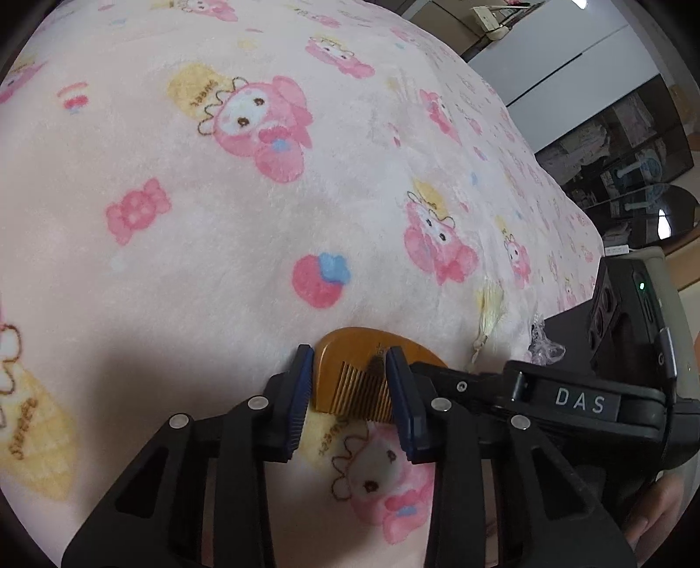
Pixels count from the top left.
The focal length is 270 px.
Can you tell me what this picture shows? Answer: A black two-jawed gripper is reaching for a small brown item lying on a pale, soft fabric printed with pink cartoon characters and sweets.
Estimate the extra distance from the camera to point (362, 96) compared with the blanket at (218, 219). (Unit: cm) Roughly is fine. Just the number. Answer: 9
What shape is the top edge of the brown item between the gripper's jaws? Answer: A smooth, rounded curve
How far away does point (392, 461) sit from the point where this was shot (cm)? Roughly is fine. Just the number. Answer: 12
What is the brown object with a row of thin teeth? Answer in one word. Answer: Comb
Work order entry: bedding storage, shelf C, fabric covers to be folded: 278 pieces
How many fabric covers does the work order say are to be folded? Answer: The work order lists 278 pieces to be folded.
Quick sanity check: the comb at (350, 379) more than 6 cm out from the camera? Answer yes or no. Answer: yes
